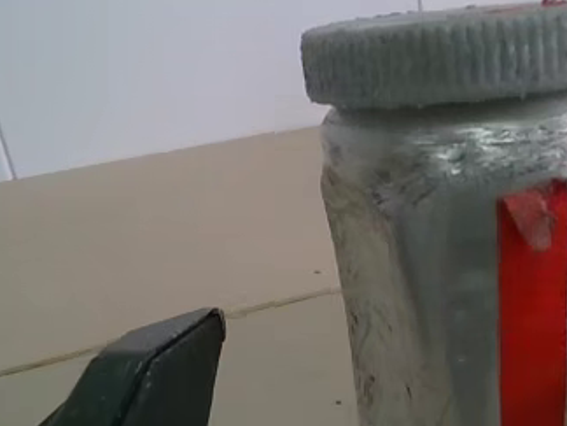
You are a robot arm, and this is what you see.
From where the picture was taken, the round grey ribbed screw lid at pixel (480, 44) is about eight centimetres away.
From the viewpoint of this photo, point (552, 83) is eight centimetres away.
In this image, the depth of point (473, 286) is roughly eight centimetres.
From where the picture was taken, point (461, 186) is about eight centimetres away.
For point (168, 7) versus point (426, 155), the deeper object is point (168, 7).
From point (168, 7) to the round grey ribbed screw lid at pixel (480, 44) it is sixty centimetres.
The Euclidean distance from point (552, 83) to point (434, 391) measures four centimetres.
